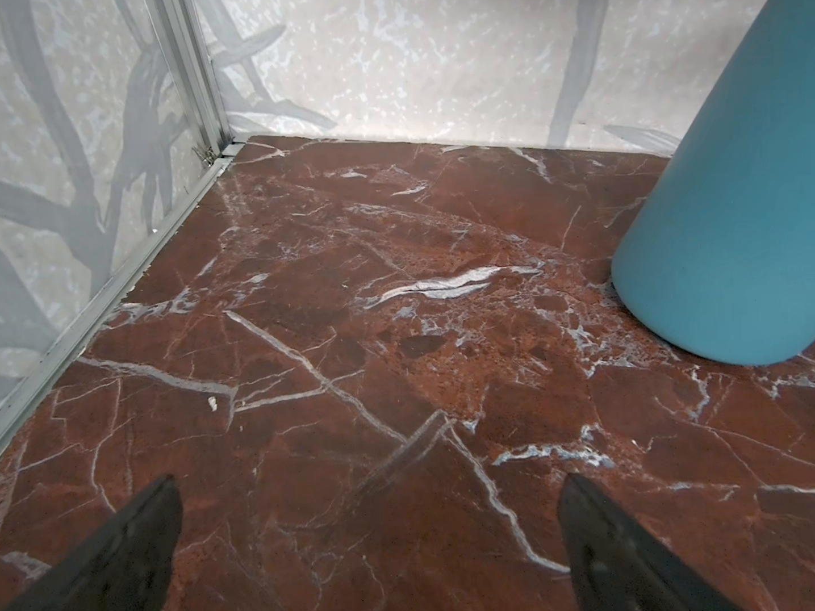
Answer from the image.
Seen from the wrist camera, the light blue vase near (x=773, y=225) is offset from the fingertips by 18 cm right.
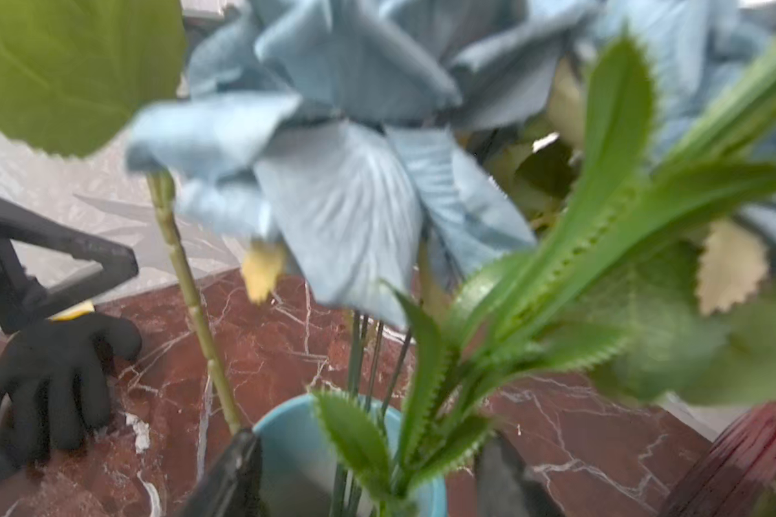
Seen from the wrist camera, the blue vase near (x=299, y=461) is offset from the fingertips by 3 cm left.
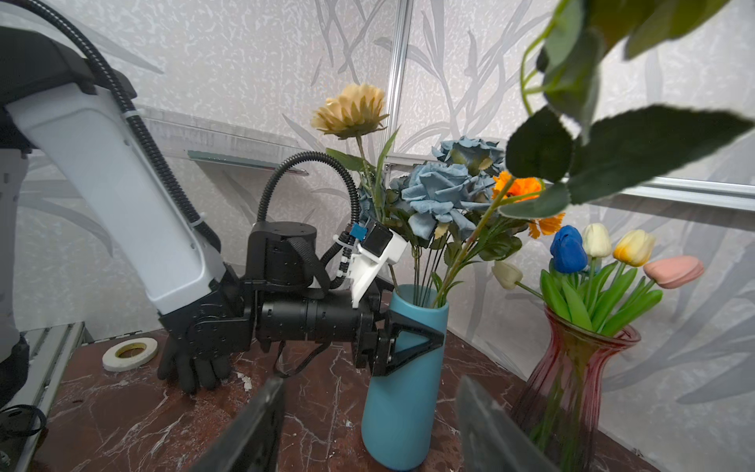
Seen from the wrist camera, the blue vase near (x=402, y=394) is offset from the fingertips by 4 cm right.
